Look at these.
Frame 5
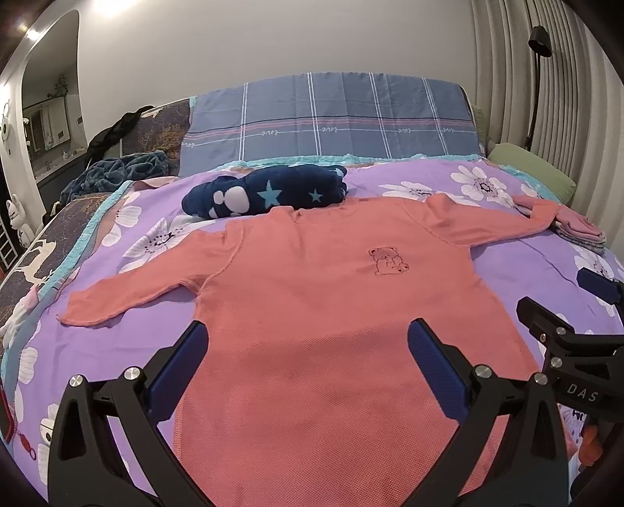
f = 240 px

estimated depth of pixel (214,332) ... 238 millimeters
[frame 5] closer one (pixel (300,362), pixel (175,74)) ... pixel (300,362)
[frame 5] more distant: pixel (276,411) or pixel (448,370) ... pixel (276,411)
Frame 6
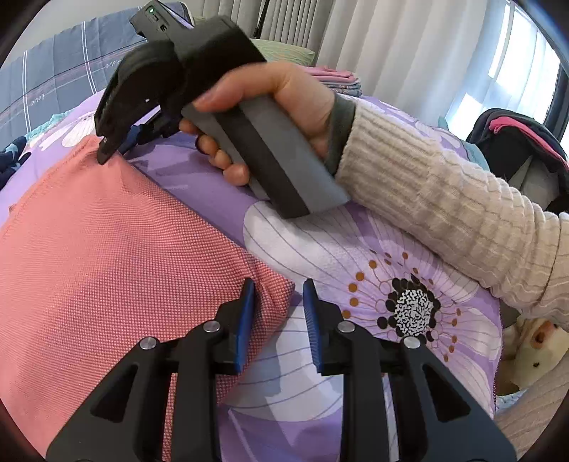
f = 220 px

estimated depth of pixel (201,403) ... 42 millimeters
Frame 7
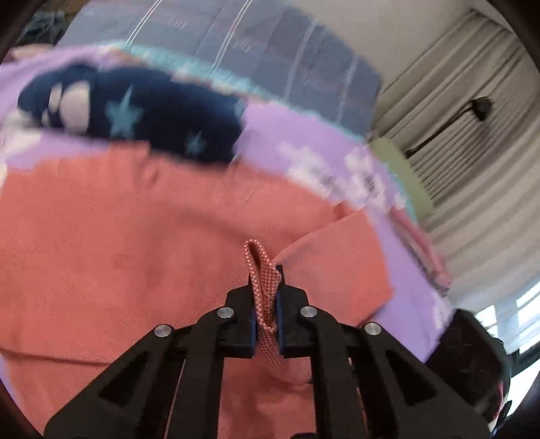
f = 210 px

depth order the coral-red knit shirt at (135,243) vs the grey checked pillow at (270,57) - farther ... the grey checked pillow
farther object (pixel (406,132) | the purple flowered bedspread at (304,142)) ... pixel (406,132)
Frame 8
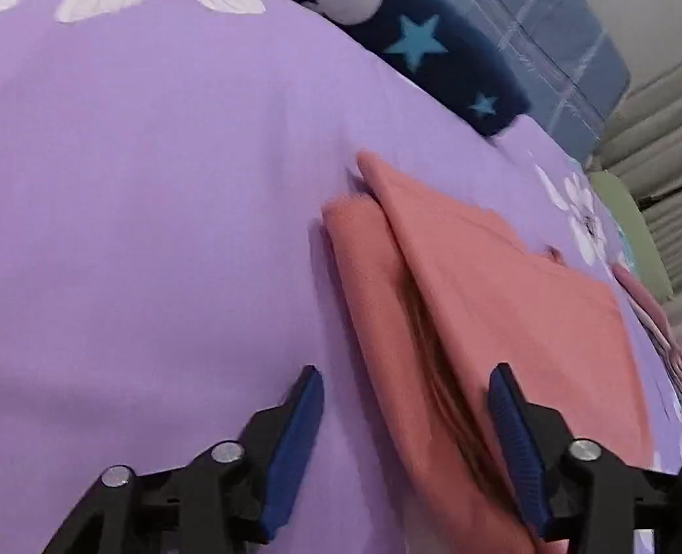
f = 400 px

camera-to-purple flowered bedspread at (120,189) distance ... 113 millimeters
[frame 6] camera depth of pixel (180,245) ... 122 millimeters
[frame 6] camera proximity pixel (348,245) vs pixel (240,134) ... pixel (240,134)
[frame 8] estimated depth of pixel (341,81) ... 231 millimeters
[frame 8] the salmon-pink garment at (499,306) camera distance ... 183 millimeters
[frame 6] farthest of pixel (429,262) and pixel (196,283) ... pixel (429,262)
